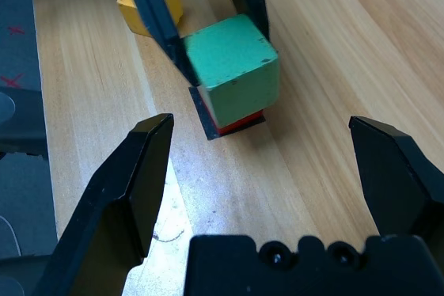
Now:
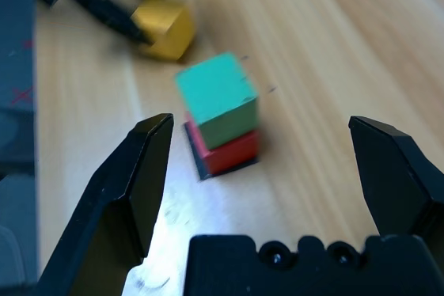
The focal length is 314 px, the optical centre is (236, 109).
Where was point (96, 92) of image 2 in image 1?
[100, 60]
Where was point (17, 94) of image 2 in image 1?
[5, 82]
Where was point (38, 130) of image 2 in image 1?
[44, 98]
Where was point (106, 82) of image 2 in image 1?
[109, 50]
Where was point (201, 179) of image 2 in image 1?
[209, 138]
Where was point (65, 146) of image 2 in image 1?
[72, 112]
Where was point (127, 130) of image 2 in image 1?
[133, 95]
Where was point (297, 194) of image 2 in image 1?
[303, 149]
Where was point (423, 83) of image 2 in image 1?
[420, 45]
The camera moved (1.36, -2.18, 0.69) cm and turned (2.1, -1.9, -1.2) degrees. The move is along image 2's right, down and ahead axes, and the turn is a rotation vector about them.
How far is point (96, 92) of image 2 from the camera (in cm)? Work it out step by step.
Match in image 1: (100, 60)
Lens distortion: small
With the camera's turn undone = (100, 60) rotated by (-2.1, 1.9, 1.2) degrees = (114, 70)
Disparity in y = 70 - 92 = -22 px
Pixels from centre = 70 - 109 = -39 px
Depth = (focal length * move down - pixels from centre * move ahead) / disparity = (314 * (-2.18) - (-39) * 0.69) / (-22) = (-684.52 - (-26.91)) / (-22) = -657.61 / (-22) = 29.9 cm
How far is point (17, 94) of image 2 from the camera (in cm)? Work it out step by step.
Match in image 1: (5, 82)
Lens distortion: small
With the camera's turn undone = (5, 82) rotated by (-2.1, 1.9, 1.2) degrees = (22, 89)
Disparity in x = 22 - 17 = 5 px, too small to triangulate
Depth ~ 123.7 cm
